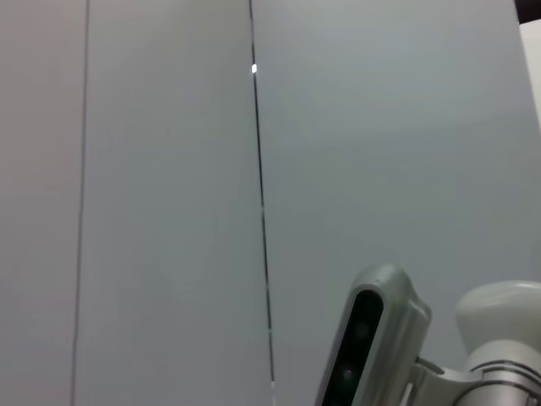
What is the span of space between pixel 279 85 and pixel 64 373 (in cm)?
59.7

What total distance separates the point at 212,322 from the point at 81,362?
0.24 meters

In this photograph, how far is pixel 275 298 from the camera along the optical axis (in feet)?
3.03

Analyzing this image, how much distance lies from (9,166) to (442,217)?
562mm

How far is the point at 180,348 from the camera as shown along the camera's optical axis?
69.1 centimetres

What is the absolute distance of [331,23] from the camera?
0.96 metres

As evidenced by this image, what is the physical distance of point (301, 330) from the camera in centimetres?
89.8

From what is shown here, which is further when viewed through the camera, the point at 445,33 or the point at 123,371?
the point at 445,33

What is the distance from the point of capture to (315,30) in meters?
0.97

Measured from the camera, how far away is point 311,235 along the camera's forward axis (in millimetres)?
915

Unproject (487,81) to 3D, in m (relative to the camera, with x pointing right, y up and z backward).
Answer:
(0.296, 0.165, -0.836)

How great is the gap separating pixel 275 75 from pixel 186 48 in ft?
0.68

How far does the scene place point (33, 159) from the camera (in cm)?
53.8

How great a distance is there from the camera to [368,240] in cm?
87.7

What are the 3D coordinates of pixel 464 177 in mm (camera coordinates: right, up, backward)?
(263, 35, -832)

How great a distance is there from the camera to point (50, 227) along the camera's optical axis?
0.54 m

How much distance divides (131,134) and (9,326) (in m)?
0.27

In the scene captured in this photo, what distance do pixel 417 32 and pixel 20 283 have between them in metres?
0.66

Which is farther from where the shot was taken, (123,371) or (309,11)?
(309,11)

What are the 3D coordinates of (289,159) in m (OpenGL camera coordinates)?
(0.030, 0.069, -0.950)
